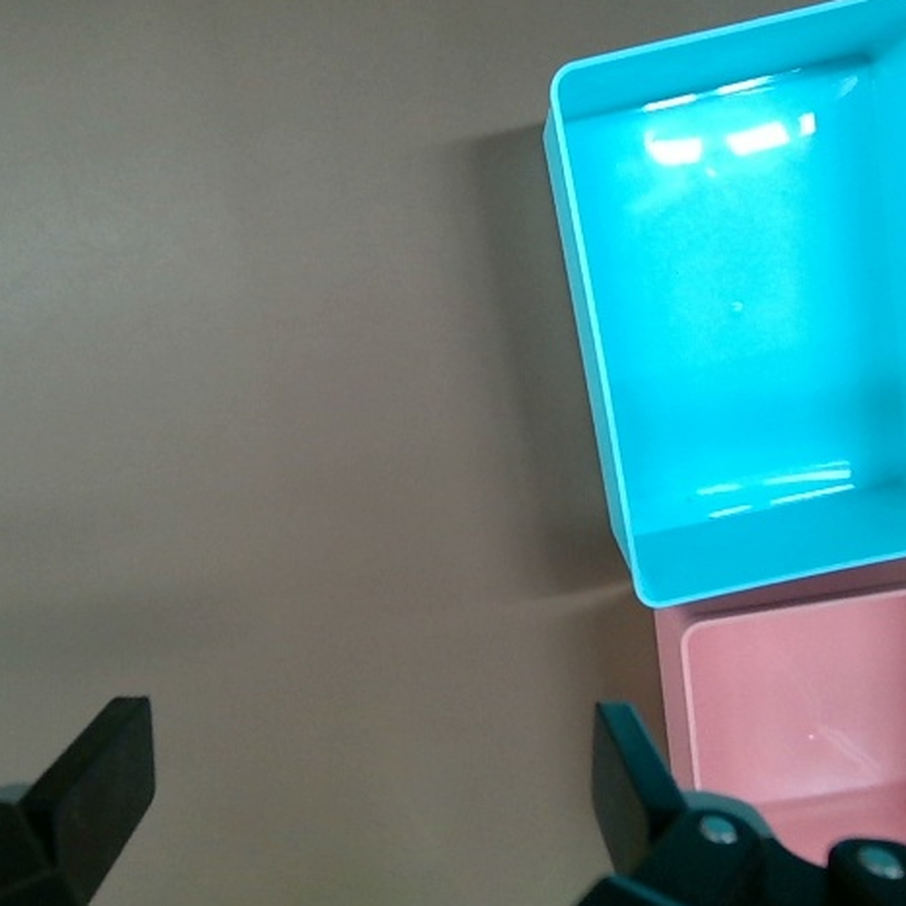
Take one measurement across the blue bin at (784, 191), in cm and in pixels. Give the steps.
Physical size ≈ 31.6 cm
Edge pixels: (764, 20), (859, 564)
Size in pixels = sqrt((859 - 764)^2 + (564 - 20)^2) = 552 px
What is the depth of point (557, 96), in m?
0.407
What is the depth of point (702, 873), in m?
0.096
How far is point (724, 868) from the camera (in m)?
0.097
